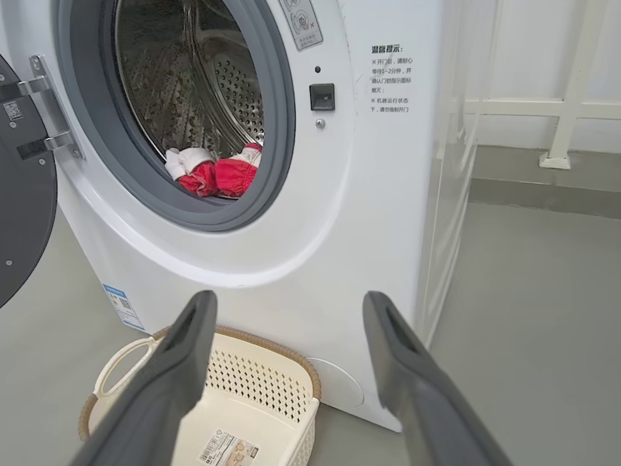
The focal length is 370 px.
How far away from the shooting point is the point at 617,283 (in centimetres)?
79.9

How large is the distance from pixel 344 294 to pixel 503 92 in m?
1.044

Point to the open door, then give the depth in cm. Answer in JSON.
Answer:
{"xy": [23, 196], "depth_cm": 49.0}

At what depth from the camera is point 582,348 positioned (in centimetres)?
66.2

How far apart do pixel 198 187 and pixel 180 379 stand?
507 millimetres

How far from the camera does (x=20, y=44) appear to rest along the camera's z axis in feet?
1.546

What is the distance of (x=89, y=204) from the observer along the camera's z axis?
568 millimetres

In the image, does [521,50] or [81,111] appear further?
[521,50]

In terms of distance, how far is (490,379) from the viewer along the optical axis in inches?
24.42

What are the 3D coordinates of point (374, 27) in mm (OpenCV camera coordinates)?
(44, -146, 283)

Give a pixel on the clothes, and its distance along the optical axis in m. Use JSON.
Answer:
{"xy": [208, 175], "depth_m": 0.545}

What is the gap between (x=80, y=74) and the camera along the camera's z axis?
47.2 centimetres

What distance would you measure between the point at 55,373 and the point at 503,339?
0.884 m

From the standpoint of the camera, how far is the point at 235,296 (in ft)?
1.699

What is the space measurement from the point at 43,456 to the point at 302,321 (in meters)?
0.502

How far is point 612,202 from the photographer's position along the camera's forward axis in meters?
0.997

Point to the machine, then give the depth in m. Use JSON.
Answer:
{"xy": [369, 196], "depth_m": 0.350}

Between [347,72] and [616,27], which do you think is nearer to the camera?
[347,72]

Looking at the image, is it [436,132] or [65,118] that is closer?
[436,132]

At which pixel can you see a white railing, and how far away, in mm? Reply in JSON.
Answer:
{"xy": [571, 106], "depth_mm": 1065}

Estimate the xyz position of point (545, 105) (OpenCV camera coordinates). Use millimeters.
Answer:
(639, -345, 1095)

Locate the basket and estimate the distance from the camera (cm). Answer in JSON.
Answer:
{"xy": [257, 385], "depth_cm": 57.7}
